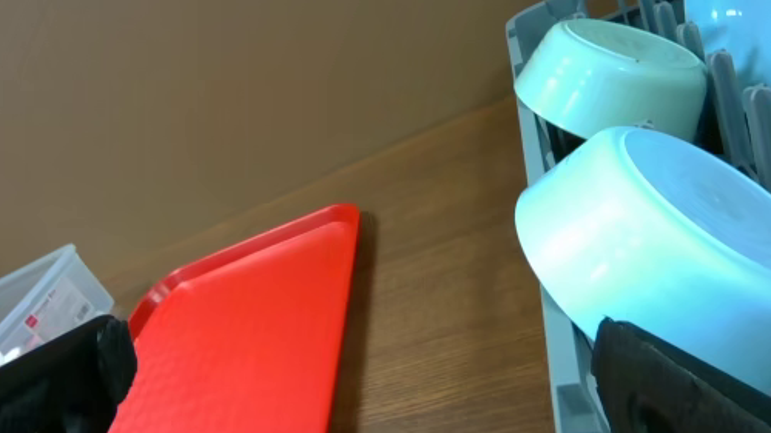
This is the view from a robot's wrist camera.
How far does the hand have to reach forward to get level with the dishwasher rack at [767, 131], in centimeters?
15.6 cm from the fingertips.

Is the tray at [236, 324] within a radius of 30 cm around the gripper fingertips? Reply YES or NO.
NO

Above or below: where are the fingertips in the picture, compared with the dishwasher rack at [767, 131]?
In the picture, the fingertips are below the dishwasher rack at [767, 131].

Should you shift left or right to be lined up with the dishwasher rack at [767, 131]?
right

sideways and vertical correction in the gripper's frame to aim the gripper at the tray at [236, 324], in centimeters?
Move the gripper 12.2 cm to the left and 26.8 cm down.

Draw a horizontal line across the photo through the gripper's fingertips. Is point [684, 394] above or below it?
Point [684, 394] appears below the gripper's fingertips in the photo.

